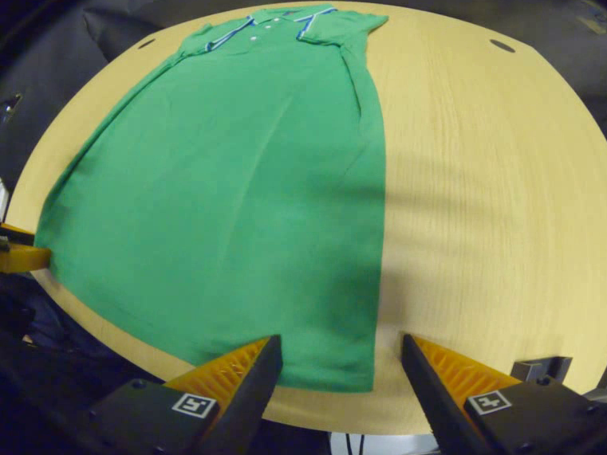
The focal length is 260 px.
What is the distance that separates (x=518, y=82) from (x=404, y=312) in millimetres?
363

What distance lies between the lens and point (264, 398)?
98 millimetres

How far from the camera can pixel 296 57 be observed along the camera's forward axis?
0.222 m

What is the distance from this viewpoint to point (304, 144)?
0.571ft

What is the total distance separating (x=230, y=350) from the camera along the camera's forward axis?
0.134m

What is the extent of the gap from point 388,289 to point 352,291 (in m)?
0.020

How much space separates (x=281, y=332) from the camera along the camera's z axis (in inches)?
5.27

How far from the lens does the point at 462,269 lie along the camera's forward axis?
0.430ft

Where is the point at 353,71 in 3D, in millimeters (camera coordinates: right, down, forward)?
(43, -172, 199)

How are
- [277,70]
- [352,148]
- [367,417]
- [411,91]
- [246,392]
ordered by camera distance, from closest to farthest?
[246,392]
[367,417]
[352,148]
[411,91]
[277,70]

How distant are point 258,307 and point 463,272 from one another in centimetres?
12.6

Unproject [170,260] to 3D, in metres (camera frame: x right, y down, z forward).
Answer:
(-0.093, 0.025, 0.158)

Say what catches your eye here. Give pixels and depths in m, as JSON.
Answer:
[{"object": "table", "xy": [507, 202], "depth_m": 0.140}]

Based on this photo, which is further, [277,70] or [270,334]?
[277,70]

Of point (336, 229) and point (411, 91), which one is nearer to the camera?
point (336, 229)

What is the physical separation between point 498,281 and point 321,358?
12.4 cm

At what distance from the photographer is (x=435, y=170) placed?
157 mm

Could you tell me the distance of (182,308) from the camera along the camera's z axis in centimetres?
14.6
